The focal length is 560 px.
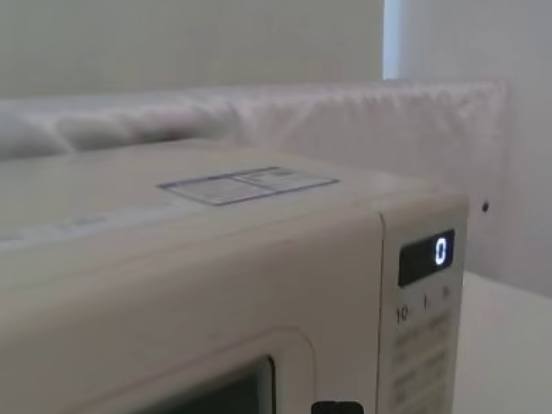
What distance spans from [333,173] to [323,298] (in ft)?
0.417

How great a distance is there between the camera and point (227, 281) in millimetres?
225

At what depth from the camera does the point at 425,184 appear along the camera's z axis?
1.114 feet

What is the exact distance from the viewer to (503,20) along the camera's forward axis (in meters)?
0.877

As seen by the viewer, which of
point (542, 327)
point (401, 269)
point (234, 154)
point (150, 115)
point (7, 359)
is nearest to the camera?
point (7, 359)

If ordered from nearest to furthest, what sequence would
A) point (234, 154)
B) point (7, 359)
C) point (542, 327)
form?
point (7, 359) < point (234, 154) < point (542, 327)

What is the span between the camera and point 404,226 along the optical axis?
29.4 cm

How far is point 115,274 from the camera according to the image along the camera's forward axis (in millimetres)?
204

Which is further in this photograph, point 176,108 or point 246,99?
point 246,99

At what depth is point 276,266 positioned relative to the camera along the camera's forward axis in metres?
0.242

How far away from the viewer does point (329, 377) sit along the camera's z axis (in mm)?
275

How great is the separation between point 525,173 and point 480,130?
102 millimetres

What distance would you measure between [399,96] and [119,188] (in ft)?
1.708

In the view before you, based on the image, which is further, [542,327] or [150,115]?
[542,327]

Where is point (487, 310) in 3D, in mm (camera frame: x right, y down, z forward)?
(290, 142, 753)

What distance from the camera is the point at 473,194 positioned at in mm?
915

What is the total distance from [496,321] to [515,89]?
0.389 meters

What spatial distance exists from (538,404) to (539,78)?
52.8 cm

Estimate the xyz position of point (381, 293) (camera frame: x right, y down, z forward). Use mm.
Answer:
(55, 45, 291)

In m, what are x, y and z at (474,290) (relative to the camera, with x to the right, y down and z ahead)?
(0.296, 0.125, 0.820)

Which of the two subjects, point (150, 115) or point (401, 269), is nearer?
point (401, 269)

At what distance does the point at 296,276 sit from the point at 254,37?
0.572 m

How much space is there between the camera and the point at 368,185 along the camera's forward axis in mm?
337
